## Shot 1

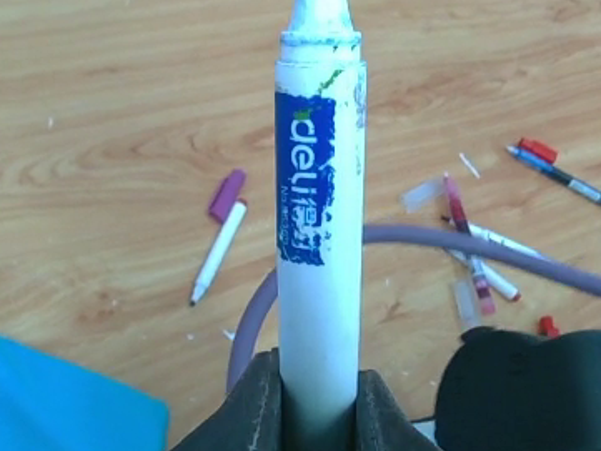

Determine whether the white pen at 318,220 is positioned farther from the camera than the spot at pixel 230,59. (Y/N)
N.
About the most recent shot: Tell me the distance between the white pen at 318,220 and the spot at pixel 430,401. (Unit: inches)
14.2
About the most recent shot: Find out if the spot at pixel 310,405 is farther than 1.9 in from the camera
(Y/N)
Y.
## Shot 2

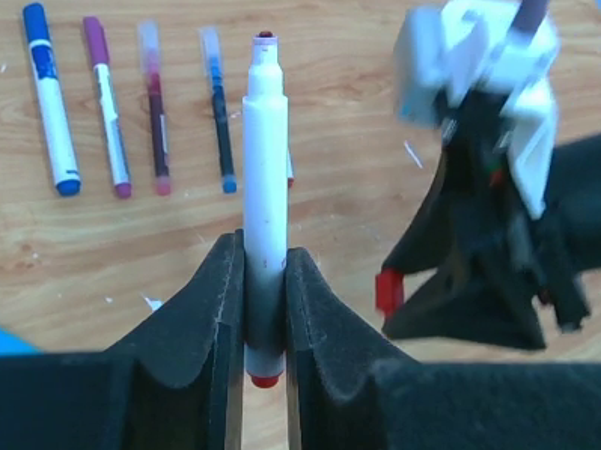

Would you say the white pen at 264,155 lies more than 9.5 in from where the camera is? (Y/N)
N.
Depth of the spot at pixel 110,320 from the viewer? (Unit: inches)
13.8
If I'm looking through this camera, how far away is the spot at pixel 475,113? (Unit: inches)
7.6
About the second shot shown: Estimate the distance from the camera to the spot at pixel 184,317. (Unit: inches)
3.8
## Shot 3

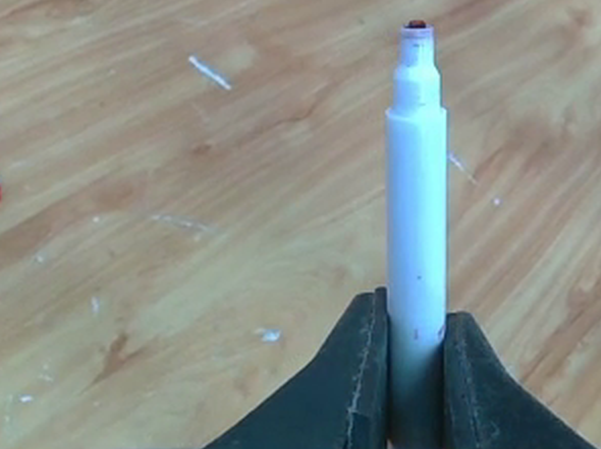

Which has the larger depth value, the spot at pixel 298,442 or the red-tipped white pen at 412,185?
red-tipped white pen at 412,185
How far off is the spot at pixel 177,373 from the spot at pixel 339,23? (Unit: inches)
9.2
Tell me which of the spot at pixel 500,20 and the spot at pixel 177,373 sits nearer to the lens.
spot at pixel 177,373
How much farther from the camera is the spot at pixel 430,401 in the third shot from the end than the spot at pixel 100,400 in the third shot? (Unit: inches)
4.2
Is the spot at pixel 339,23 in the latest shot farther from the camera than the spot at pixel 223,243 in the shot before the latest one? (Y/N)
Y.
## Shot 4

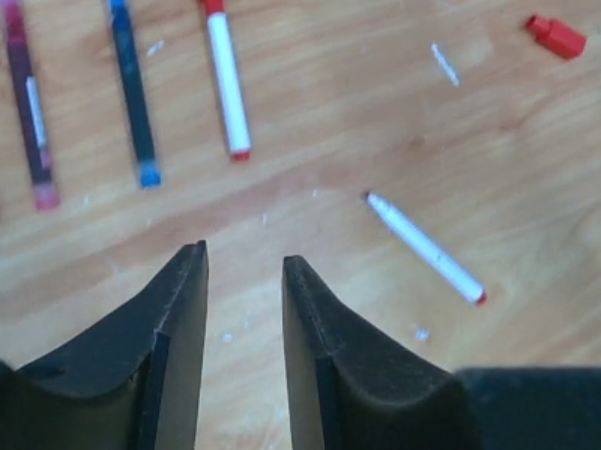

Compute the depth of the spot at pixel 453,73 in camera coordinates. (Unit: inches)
12.8
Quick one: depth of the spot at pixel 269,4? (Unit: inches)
11.5
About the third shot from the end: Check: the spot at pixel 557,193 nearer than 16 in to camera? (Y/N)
Y.
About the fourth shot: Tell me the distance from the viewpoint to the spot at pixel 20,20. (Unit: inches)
9.7
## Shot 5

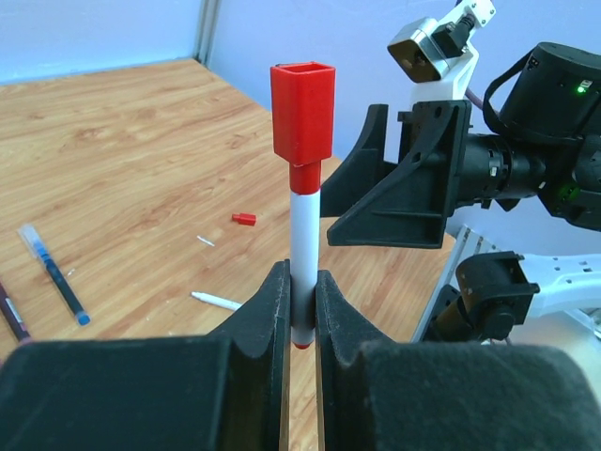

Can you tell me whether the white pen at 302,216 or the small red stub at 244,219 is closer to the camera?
white pen
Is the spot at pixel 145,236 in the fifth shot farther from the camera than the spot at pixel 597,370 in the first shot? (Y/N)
Y.
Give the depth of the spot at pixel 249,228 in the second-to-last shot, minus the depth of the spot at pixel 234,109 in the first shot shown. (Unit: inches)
-8.5
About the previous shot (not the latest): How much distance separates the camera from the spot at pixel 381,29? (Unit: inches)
12.3
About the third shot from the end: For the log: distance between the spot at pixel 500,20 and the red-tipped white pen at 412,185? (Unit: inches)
17.4
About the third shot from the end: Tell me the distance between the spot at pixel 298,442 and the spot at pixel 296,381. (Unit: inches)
0.8
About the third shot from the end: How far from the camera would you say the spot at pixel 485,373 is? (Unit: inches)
4.1
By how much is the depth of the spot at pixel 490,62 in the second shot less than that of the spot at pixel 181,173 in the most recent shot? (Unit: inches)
15.2
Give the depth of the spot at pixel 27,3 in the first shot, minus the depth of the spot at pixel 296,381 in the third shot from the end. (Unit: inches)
15.1
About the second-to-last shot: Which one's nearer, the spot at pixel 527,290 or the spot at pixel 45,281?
spot at pixel 45,281
